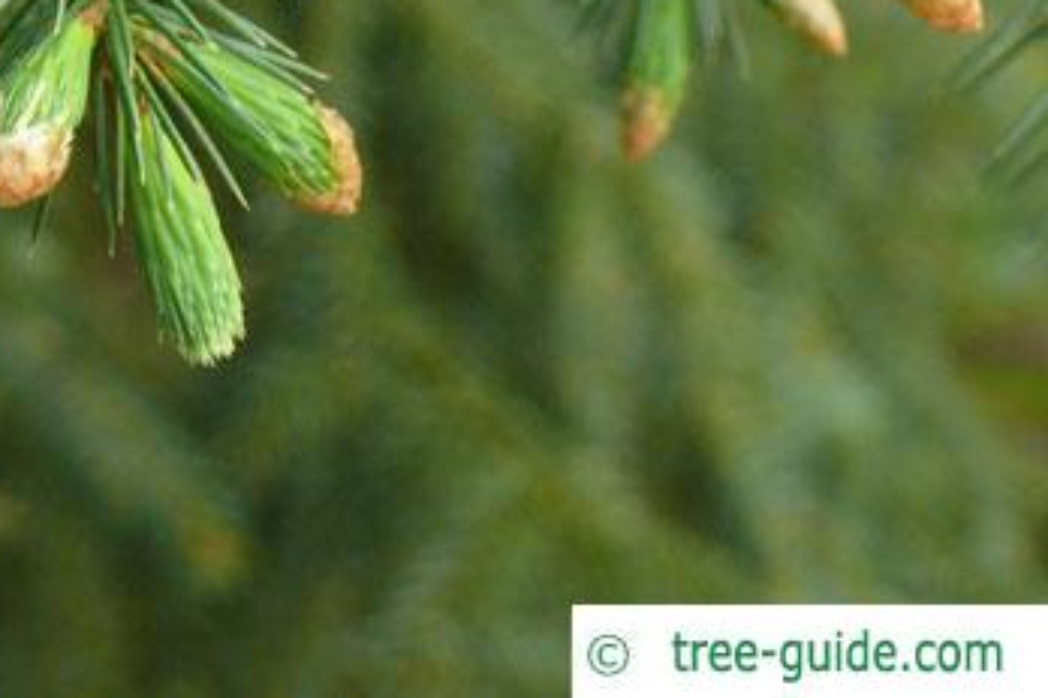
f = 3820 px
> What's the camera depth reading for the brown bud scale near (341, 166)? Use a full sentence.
Along the camera's viewing axis, the brown bud scale near (341, 166) is 39.0 cm out.
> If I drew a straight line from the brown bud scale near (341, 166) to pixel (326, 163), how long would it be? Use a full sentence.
The Euclidean distance from the brown bud scale near (341, 166) to pixel (326, 163) measures 0.2 cm.
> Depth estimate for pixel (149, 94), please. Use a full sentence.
Pixel (149, 94) lies at roughly 38.9 cm from the camera.
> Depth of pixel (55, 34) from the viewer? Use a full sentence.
The distance from the camera to pixel (55, 34) is 38.3 cm.
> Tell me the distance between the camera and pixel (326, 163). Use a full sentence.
The scene depth at pixel (326, 163) is 38.9 cm.
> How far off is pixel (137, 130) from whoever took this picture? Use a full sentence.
In camera coordinates, pixel (137, 130) has a depth of 38.6 cm.
